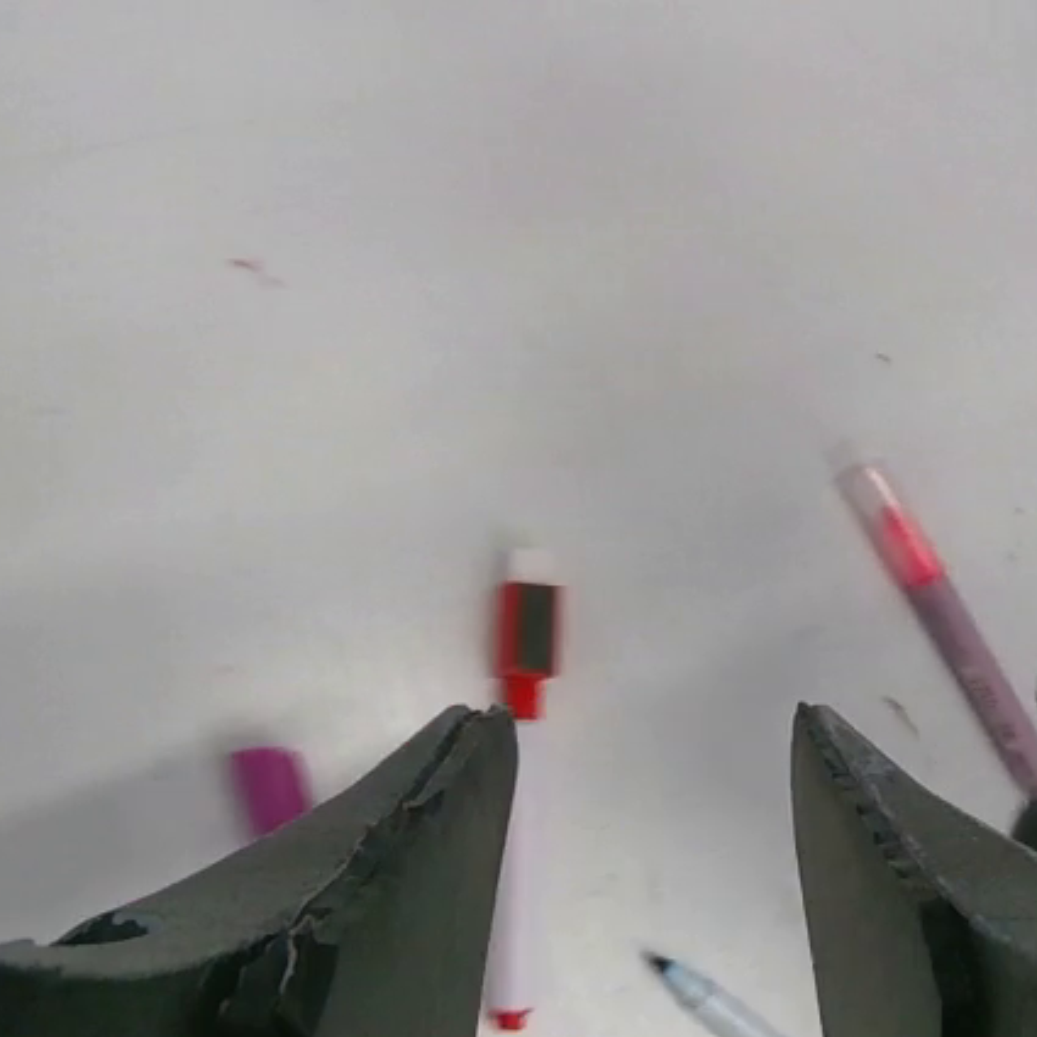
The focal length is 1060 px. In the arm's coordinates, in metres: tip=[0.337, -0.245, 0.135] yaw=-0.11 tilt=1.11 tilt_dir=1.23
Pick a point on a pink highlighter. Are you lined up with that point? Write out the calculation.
Pink highlighter: pixel (267, 767)
Going straight down, the gripper lands at: (446, 752)
Gap right in the picture: about -0.042 m
Gap up in the picture: about -0.004 m
Picture right, in the arm's axes = (cos(yaw), sin(yaw)) = (cos(-0.11), sin(-0.11)) = (0.994, -0.110)
Picture up, in the arm's axes = (-sin(yaw), cos(yaw)) = (0.110, 0.994)
Move = gap right * picture right + gap up * picture up = -0.042 * (0.994, -0.110) + (-0.004) * (0.110, 0.994) = (-0.042, 0.001) m
Target = tip + move = (0.337, -0.245) + (-0.042, 0.001) = (0.295, -0.244) m
Distance to move = sqrt((-0.042)^2 + 0.001^2) = 0.042 m
Lined up (within 0.02 m)? 0.042 >= 0.02, so no
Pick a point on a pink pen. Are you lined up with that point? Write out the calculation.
Pink pen: pixel (899, 538)
Going straight down, the gripper lands at: (446, 752)
Gap right in the picture: about 0.134 m
Gap up in the picture: about 0.067 m
Picture right, in the arm's axes = (cos(yaw), sin(yaw)) = (cos(-0.11), sin(-0.11)) = (0.994, -0.110)
Picture up, in the arm's axes = (-sin(yaw), cos(yaw)) = (0.110, 0.994)
Move = gap right * picture right + gap up * picture up = 0.134 * (0.994, -0.110) + 0.067 * (0.110, 0.994) = (0.141, 0.052) m
Target = tip + move = (0.337, -0.245) + (0.141, 0.052) = (0.478, -0.193) m
Distance to move = sqrt(0.141^2 + 0.052^2) = 0.150 m
Lined up (within 0.02 m)? 0.150 >= 0.02, so no
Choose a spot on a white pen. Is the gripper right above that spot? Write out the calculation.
White pen: pixel (711, 1006)
Going straight down, the gripper lands at: (446, 752)
Gap right in the picture: about 0.072 m
Gap up in the picture: about -0.063 m
Picture right, in the arm's axes = (cos(yaw), sin(yaw)) = (cos(-0.11), sin(-0.11)) = (0.994, -0.110)
Picture up, in the arm's axes = (-sin(yaw), cos(yaw)) = (0.110, 0.994)
Move = gap right * picture right + gap up * picture up = 0.072 * (0.994, -0.110) + (-0.063) * (0.110, 0.994) = (0.065, -0.071) m
Target = tip + move = (0.337, -0.245) + (0.065, -0.071) = (0.402, -0.316) m
Distance to move = sqrt(0.065^2 + (-0.071)^2) = 0.096 m
Lined up (within 0.02 m)? 0.096 >= 0.02, so no
